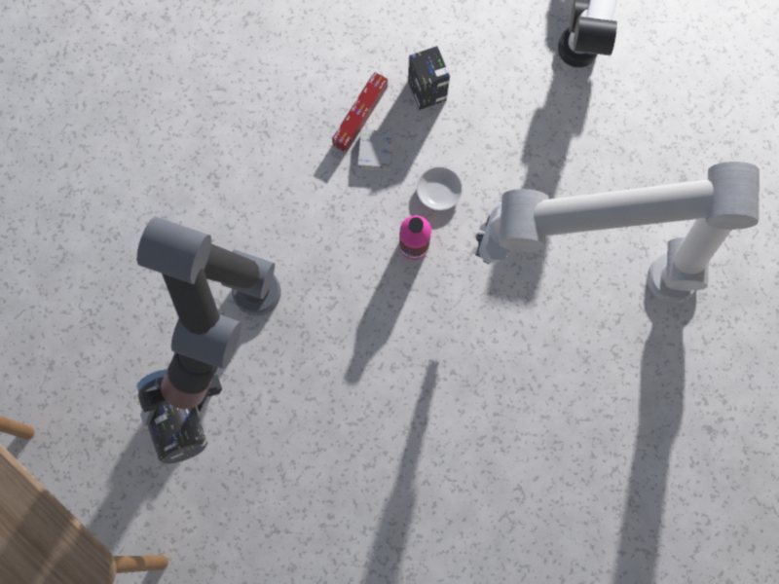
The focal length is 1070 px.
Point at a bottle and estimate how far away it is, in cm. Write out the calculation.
Position in the image: (414, 237)
Edge pixels: (399, 237), (429, 237)
Span in the image = 429 - 399 = 30 px
Physical span: about 6.1 cm
Distance from the camera = focal length * physical span / span in the image = 1070 * 6.1 / 30 = 217.6 cm
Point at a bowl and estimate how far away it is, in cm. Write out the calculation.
Position in the image: (439, 188)
Edge pixels: (420, 178), (460, 198)
Span in the image = sqrt((460 - 420)^2 + (198 - 178)^2) = 45 px
Physical span: about 9.6 cm
Distance from the camera = focal length * physical span / span in the image = 1070 * 9.6 / 45 = 228.3 cm
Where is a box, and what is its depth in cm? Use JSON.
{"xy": [428, 77], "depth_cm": 221.8}
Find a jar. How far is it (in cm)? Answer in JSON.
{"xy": [172, 425], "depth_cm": 181.5}
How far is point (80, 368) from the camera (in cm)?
219.8
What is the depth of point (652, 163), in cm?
231.1
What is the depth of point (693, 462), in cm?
216.0
